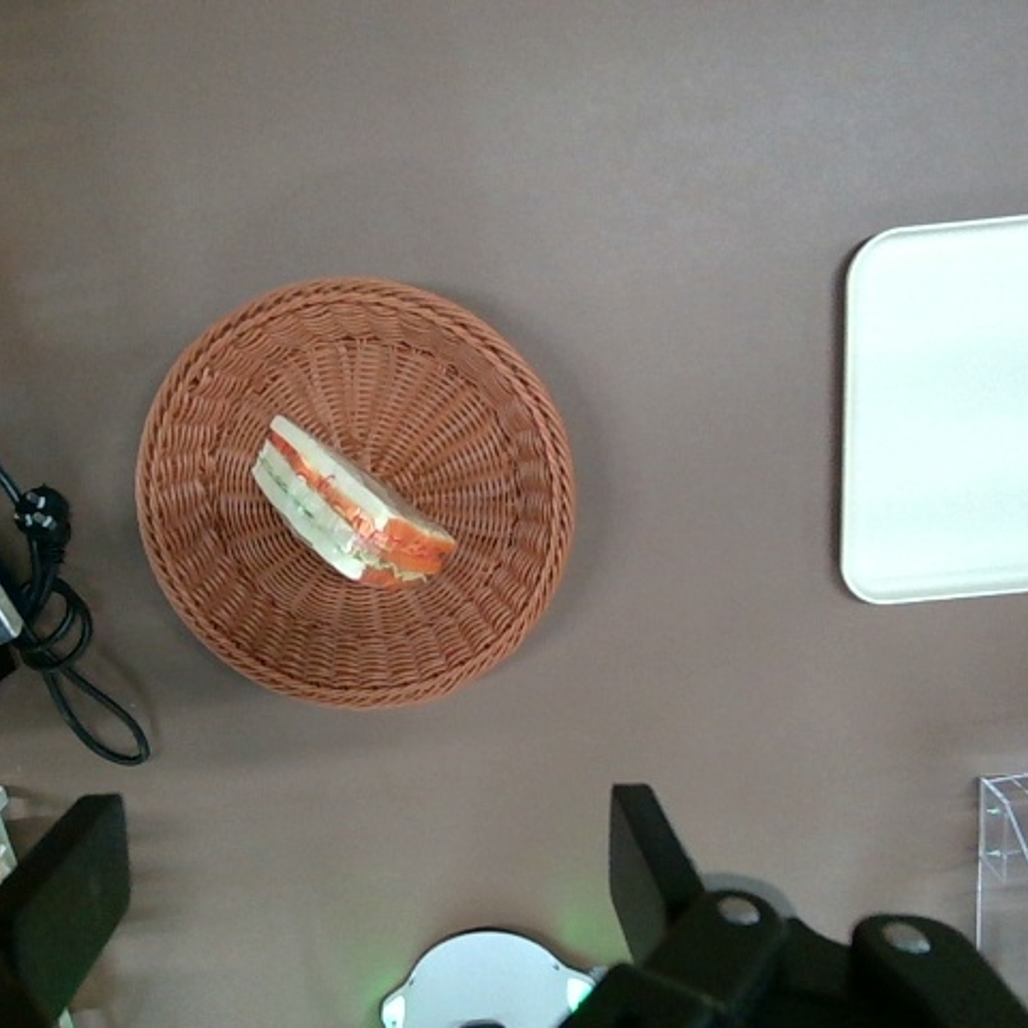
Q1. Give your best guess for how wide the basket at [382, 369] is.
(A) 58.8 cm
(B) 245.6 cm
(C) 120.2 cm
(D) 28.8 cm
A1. (D) 28.8 cm

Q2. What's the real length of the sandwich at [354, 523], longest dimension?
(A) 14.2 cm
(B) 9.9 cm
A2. (A) 14.2 cm

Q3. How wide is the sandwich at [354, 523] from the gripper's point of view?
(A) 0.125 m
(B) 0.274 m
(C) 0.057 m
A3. (C) 0.057 m

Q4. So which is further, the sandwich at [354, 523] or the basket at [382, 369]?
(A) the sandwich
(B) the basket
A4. (B) the basket

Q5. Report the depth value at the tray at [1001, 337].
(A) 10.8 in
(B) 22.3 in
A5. (B) 22.3 in

